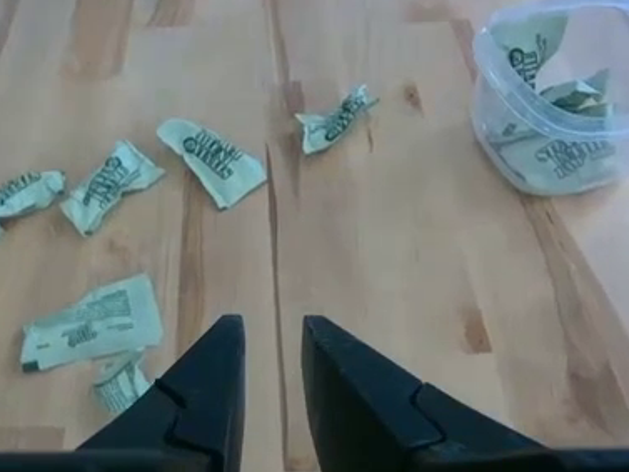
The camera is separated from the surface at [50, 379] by 8.5 inches.
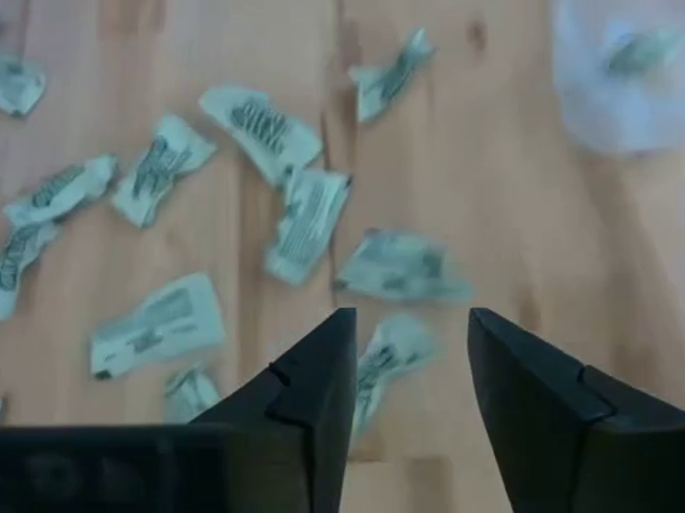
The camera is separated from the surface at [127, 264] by 9.1 inches.
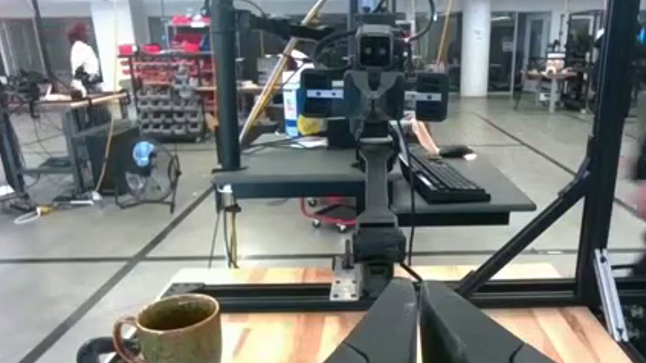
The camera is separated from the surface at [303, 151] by 55.7 inches.
